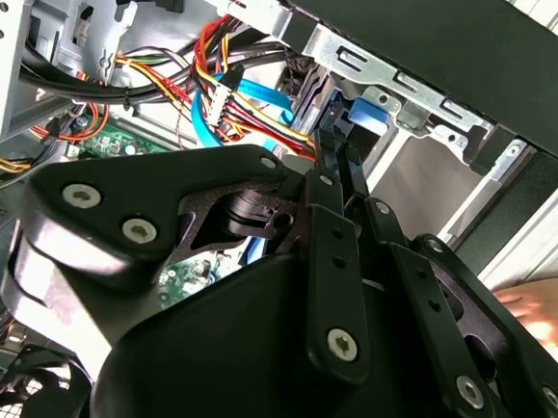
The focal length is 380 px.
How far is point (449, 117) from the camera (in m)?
0.151
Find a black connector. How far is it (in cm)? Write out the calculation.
Position in the image: (170, 1)
Opposite edges: (155, 0), (183, 2)
Apparent span = sqrt((183 - 155)^2 + (2 - 0)^2) = 28 px
Physical span ≈ 2.0 cm
Depth = focal length * physical span / apparent span = 380 * 2.0 / 28 = 27.1 cm
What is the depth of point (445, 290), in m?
0.114
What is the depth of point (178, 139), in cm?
32.1
